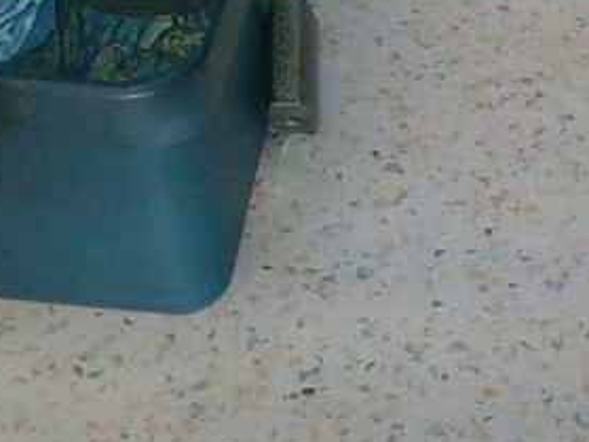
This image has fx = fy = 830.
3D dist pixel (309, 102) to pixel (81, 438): 9.4 cm.
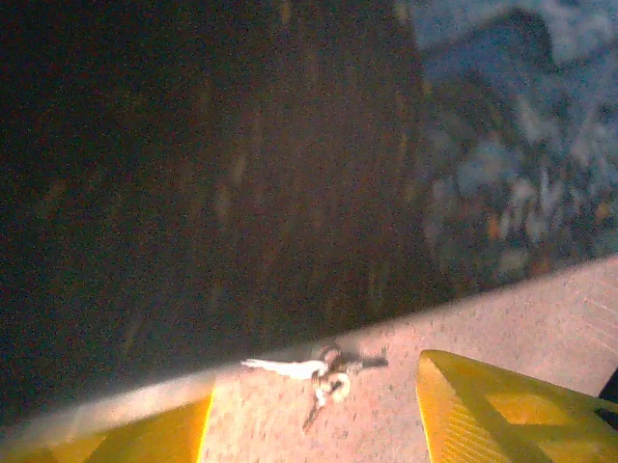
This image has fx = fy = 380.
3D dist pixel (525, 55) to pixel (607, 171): 3.6 cm.
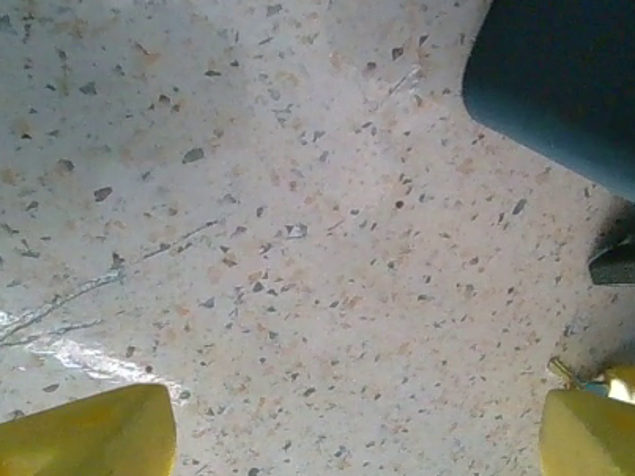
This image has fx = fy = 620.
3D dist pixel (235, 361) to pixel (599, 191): 11.9 cm.
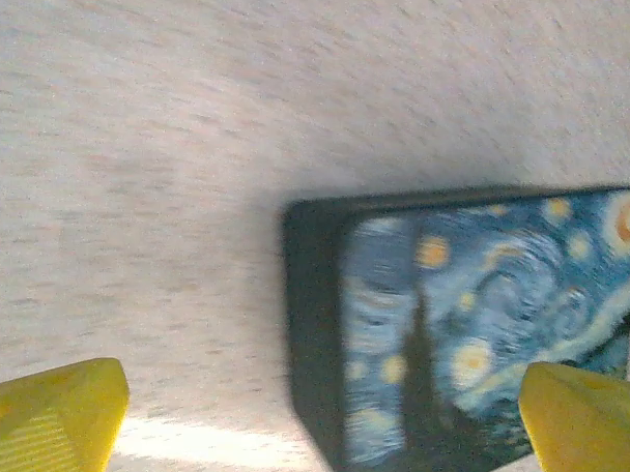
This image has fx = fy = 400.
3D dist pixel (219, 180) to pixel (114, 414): 12.2 cm.
